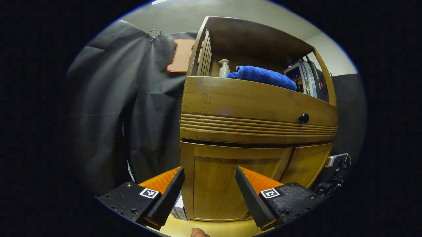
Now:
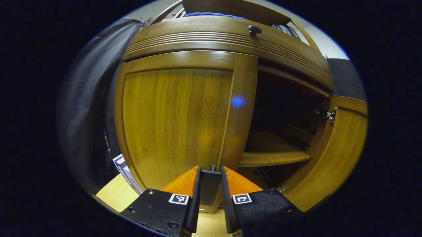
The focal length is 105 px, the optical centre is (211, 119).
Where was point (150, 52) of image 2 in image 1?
[221, 141]
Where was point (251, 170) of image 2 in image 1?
hidden
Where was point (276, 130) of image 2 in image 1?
hidden
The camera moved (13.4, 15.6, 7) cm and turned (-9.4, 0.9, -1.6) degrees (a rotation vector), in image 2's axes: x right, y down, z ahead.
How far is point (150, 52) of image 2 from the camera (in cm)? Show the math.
Same point in image 1: (221, 141)
Lens distortion: too large to triangulate
Estimated depth ≈ 13.4 cm
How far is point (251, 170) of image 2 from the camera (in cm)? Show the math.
Same point in image 1: hidden, so can't triangulate
Estimated depth ≈ 52.6 cm
